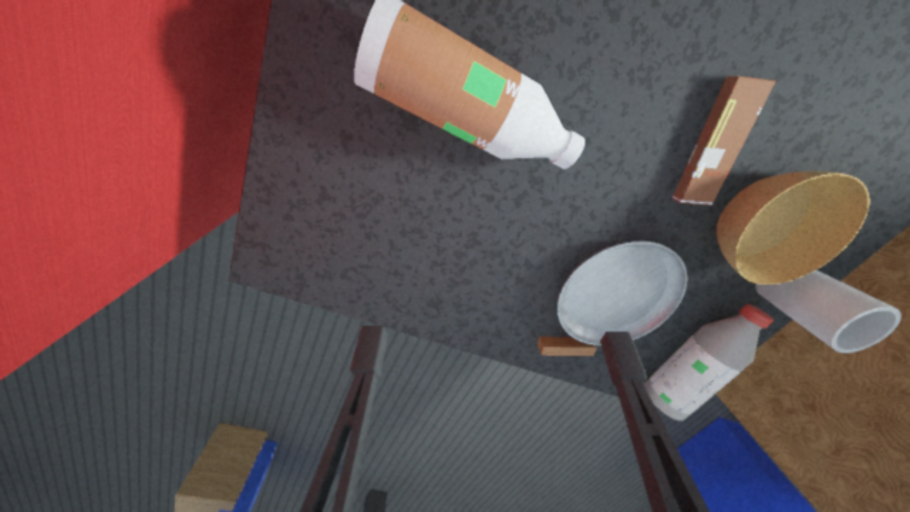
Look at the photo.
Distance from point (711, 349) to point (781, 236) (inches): 6.1
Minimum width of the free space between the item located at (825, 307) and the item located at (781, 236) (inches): 0.9
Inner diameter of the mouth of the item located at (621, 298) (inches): 6.0
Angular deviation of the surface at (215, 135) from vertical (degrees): 0
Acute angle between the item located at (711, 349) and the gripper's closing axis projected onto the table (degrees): 68
